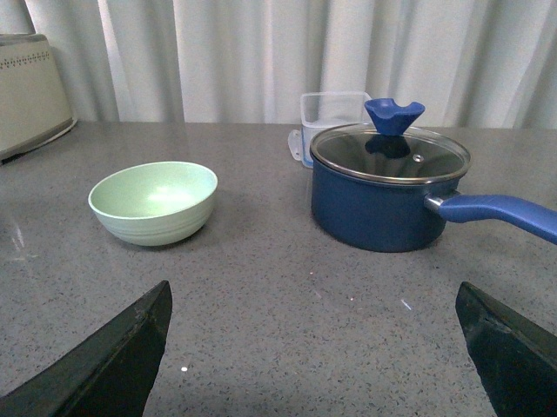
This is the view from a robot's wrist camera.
the long handle near (457, 208) L/R: right
